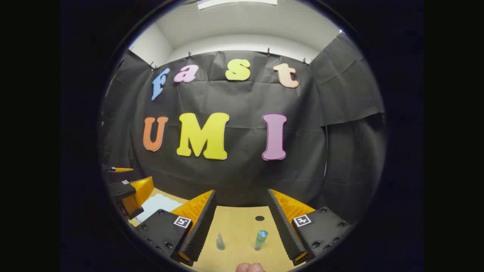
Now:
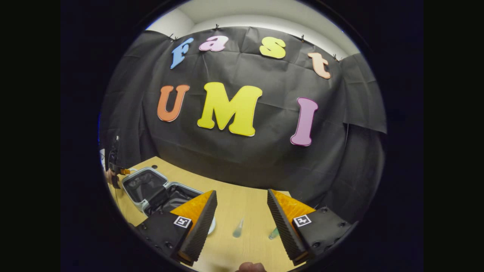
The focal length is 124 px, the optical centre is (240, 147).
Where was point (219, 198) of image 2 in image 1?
hidden
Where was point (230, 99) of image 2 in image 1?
[201, 128]
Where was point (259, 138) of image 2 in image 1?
[232, 160]
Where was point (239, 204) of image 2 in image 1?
[223, 222]
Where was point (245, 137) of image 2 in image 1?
[219, 160]
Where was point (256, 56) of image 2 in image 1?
[222, 82]
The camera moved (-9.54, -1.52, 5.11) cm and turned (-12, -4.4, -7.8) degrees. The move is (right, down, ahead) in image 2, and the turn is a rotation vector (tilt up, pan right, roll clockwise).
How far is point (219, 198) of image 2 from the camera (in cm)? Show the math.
Same point in image 1: hidden, so can't triangulate
Depth by eye: about 63.0 cm
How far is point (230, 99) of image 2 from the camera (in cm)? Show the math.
Same point in image 1: (201, 128)
Lens distortion: too large to triangulate
Depth by eye: about 69.4 cm
